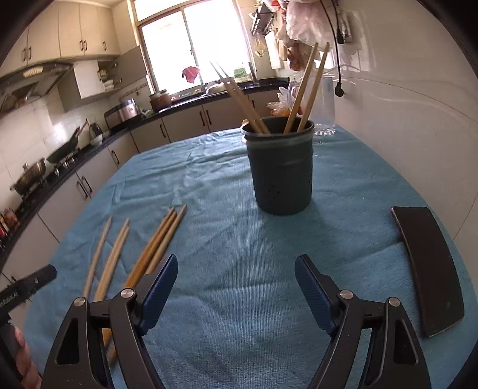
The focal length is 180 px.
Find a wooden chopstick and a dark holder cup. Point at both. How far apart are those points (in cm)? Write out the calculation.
Wooden chopstick: at (298, 101), depth ~ 18.5 cm
Dark holder cup: at (279, 158), depth ~ 16.8 cm
Offset in the image plane ~ 8.6 cm
Depth offset = 18.5 - 16.8 = 1.7 cm
Straight-line distance = sqrt(offset in the image plane**2 + depth offset**2) = sqrt(8.6**2 + 1.7**2) = 8.8 cm
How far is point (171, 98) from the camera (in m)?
1.717
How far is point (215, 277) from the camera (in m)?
0.168
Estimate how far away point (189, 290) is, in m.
0.161
